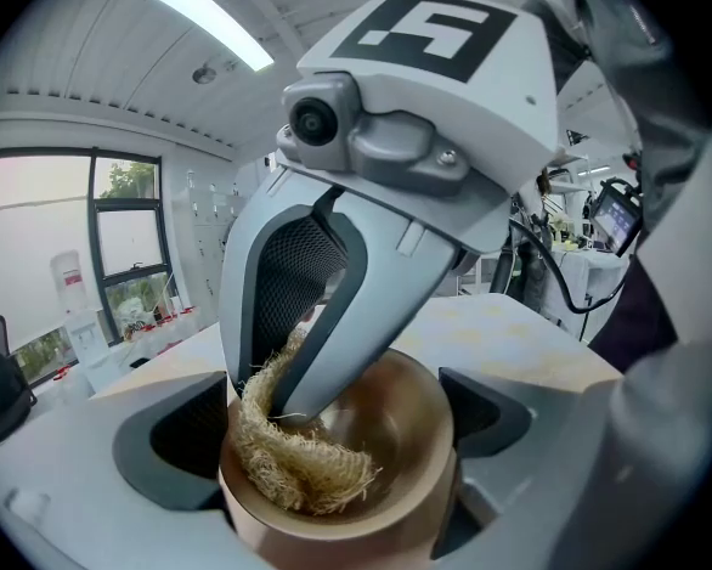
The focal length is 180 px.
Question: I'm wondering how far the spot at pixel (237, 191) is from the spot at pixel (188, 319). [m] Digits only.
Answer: 1.93

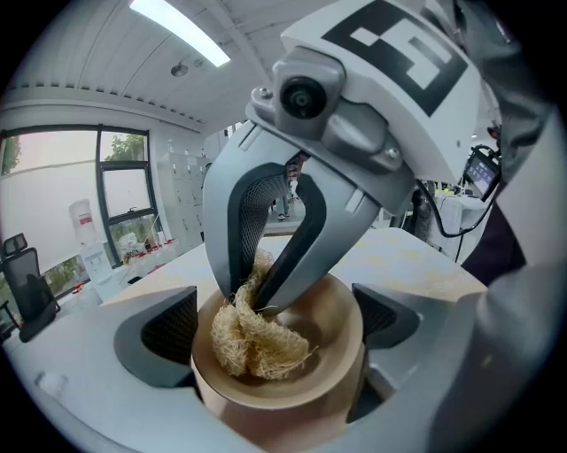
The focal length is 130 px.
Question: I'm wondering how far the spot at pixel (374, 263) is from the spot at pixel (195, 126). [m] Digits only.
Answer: 3.79

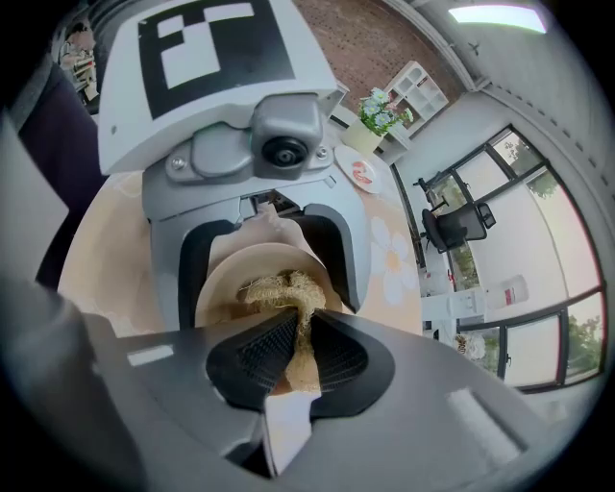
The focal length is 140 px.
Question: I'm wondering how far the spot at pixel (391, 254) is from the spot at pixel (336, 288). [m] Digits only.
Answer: 0.22

